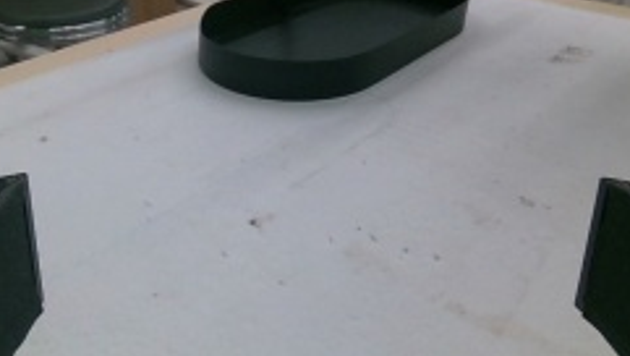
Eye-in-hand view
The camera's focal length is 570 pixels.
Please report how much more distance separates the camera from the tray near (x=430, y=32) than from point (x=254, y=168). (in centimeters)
15.3 cm
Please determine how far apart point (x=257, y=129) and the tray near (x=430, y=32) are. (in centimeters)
19.5 cm
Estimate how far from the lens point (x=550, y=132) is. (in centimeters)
38.7 cm
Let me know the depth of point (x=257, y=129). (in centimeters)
36.2 cm
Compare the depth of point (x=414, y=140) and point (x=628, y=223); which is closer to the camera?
point (x=628, y=223)
